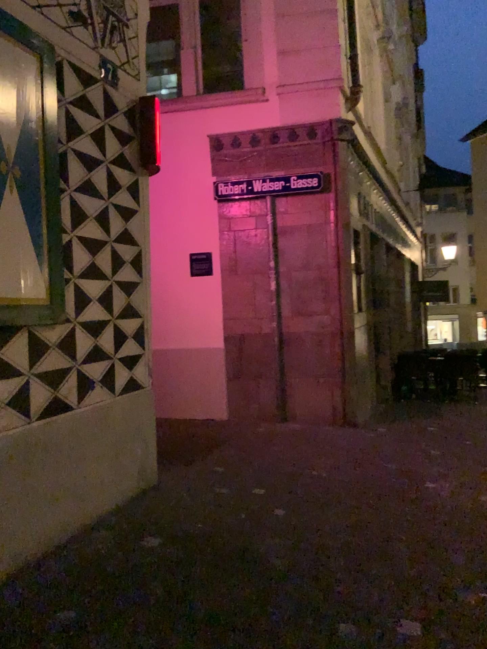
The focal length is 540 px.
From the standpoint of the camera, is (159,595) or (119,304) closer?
(159,595)

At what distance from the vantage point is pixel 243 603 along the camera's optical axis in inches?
95.0

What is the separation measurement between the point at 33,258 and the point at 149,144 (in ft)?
5.53

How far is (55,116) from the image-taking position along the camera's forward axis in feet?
10.1

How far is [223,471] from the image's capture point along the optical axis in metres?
4.37

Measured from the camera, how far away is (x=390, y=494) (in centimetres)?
380

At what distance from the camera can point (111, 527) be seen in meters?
3.25

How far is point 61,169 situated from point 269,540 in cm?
245

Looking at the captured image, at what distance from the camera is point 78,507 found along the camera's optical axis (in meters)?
3.24

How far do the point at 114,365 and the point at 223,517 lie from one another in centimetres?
124

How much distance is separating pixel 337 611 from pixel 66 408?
1833 millimetres

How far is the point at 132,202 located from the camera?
3949 millimetres

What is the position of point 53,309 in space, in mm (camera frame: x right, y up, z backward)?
(-1082, 46, -3080)

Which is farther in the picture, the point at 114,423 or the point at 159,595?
the point at 114,423

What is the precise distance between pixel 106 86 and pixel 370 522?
3.29m

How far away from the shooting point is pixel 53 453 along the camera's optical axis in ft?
9.98

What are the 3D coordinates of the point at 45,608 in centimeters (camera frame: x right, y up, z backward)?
(-88, -131, -242)

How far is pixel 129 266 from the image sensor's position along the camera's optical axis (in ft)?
12.8

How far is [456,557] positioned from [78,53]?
3.65 meters

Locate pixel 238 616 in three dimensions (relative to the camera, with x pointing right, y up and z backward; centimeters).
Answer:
(-2, -129, -232)
